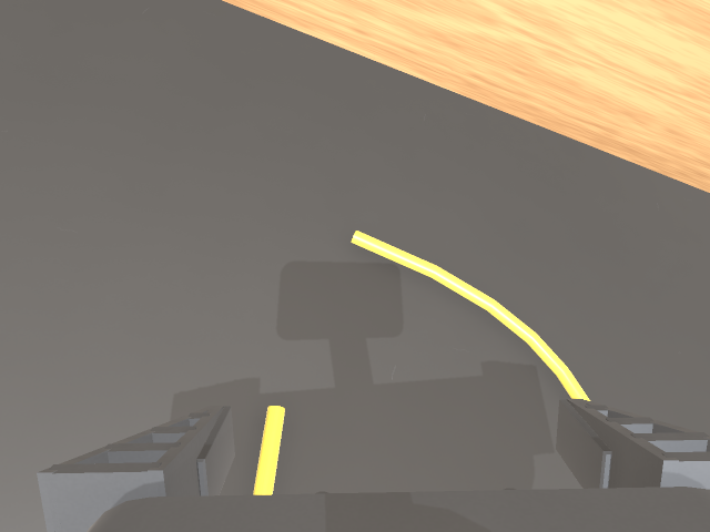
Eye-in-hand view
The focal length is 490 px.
Guess how far point (280,474) is from the lens. Reply in plain English. -> I'd estimate 17.4 cm.
Guess how far point (235,224) is from the lens. Reply in plain English. -> I'd estimate 22.4 cm.
Guess how far point (638,131) is from the lens. Reply in plain English. -> I'd estimate 62.9 cm.
